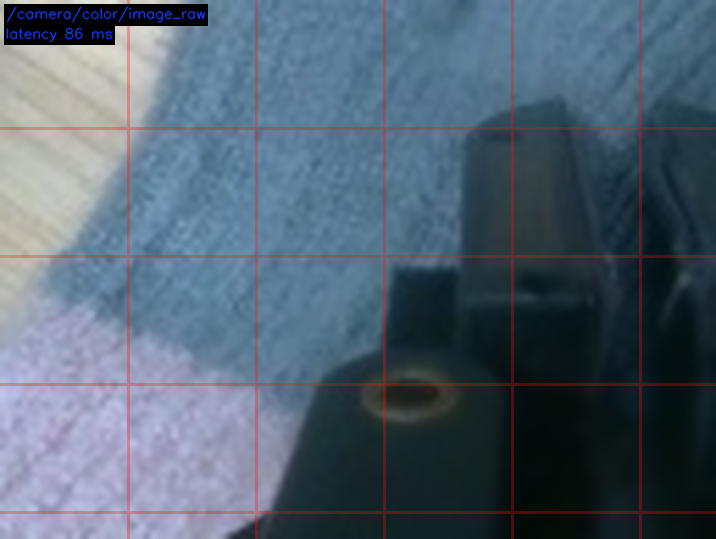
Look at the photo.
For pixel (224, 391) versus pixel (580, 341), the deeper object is pixel (224, 391).
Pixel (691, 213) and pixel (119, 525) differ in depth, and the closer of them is pixel (691, 213).
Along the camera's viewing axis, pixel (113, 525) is 0.13 m out.
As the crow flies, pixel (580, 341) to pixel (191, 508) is 0.06 m.
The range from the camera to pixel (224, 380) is 0.13 m.
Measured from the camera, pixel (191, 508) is 0.13 m away.
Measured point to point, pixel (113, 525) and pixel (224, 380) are 0.02 m apart.
